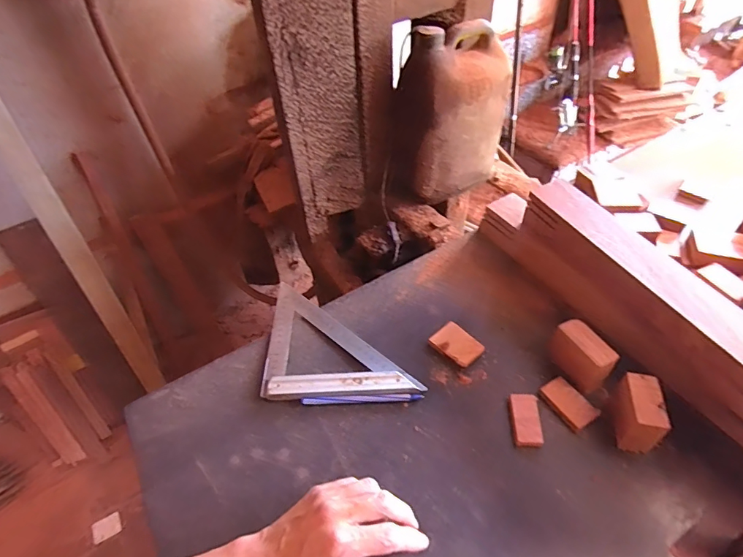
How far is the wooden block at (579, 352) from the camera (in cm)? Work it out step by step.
Opposite edges: (554, 331), (606, 379)
Real size: about 8.0 cm
Size in the image = sqrt((606 - 554)^2 + (379 - 331)^2) = 71 px
Focal length: about 440 px
Distance = focal length * real size / size in the image = 440 * 8.0 / 71 = 49.6 cm
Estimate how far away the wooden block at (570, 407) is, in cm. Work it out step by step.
Opposite edges: (546, 383), (590, 423)
Real size: about 6.6 cm
Size in the image = sqrt((590 - 546)^2 + (423 - 383)^2) = 59 px
Distance = focal length * real size / size in the image = 440 * 6.6 / 59 = 49.2 cm
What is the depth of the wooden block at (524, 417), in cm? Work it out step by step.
Opposite edges: (521, 393), (529, 447)
Real size: about 5.9 cm
Size in the image = sqrt((529 - 521)^2 + (447 - 393)^2) = 55 px
Distance = focal length * real size / size in the image = 440 * 5.9 / 55 = 47.2 cm
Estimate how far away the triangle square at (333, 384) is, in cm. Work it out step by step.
Opposite edges: (282, 284), (426, 391)
Real size: about 23.5 cm
Size in the image = sqrt((426 - 282)^2 + (391 - 284)^2) = 179 px
Distance = focal length * real size / size in the image = 440 * 23.5 / 179 = 57.8 cm
